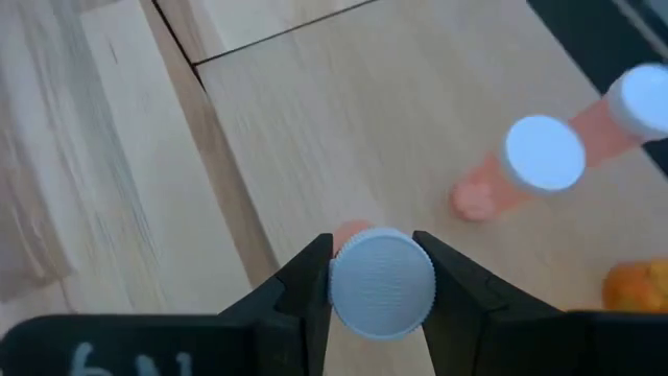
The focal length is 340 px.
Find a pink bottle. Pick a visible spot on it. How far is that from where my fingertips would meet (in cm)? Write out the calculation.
Where the fingertips would meet: pixel (371, 247), depth ≈ 10.9 cm
Pink bottle: pixel (383, 282), depth ≈ 8.2 cm
Forward = object depth - fingertip depth = 8.2 - 10.9 = -2.7 cm
Right of the fingertips ≈ 0.0 cm
Down from the fingertips ≈ 0.4 cm
Total distance = sqrt(forward^2 + right^2 + down^2) = sqrt((-2.7)^2 + 0.0^2 + 0.4^2) = 2.7 cm
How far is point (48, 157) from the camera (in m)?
0.22
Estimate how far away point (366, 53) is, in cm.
19.1
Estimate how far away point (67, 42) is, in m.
0.24
